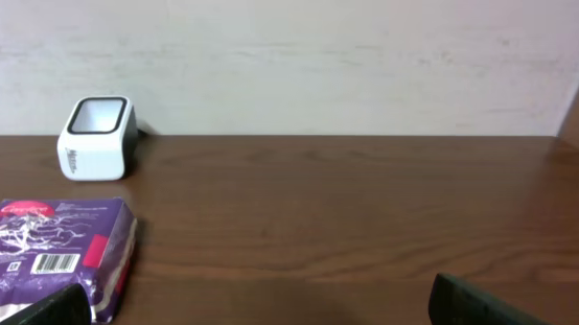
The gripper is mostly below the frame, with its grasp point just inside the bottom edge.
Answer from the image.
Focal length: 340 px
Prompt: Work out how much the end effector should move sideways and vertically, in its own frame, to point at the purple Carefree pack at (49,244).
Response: left: 165 mm, then down: 84 mm

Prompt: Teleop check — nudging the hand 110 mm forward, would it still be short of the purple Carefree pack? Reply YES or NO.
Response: YES

